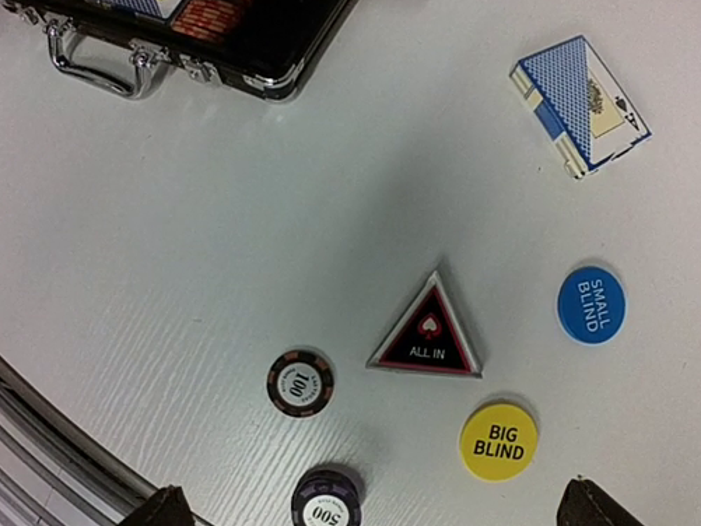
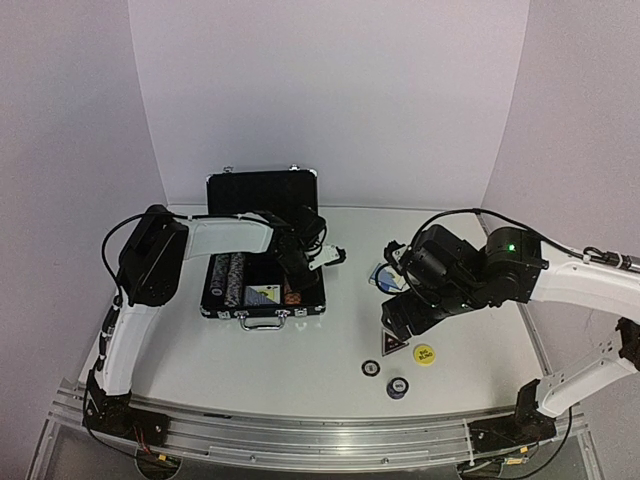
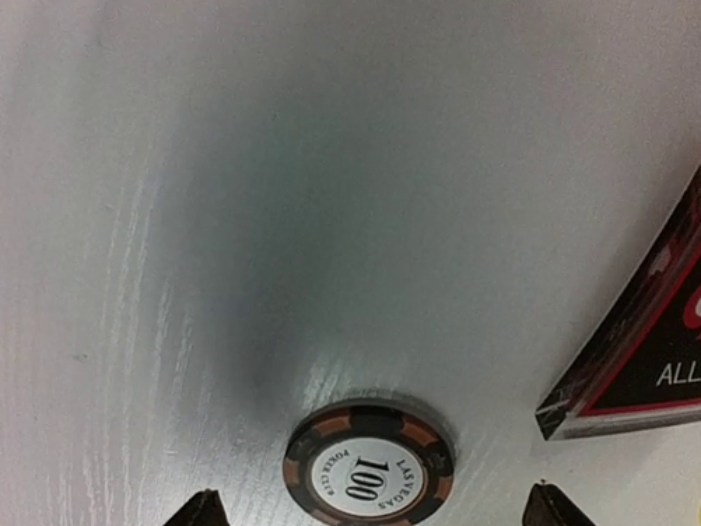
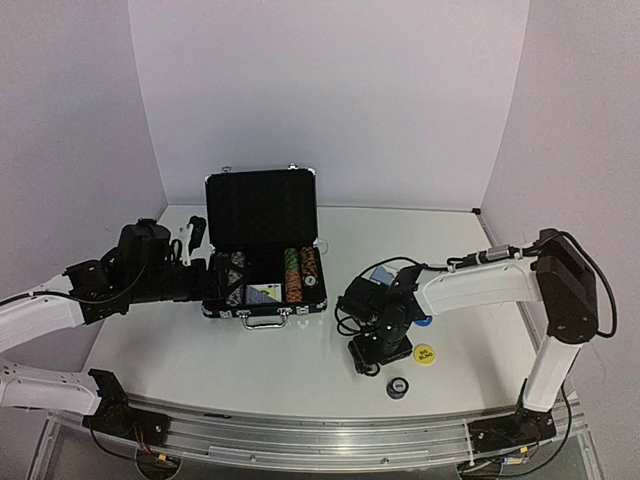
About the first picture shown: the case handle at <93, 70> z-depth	308 millimetres
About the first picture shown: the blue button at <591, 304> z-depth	285 millimetres
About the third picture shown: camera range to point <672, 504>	105 millimetres
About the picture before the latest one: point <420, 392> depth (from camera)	97 millimetres
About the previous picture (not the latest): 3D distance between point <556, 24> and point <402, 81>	30 millimetres
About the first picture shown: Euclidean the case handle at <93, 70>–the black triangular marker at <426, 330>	303 millimetres
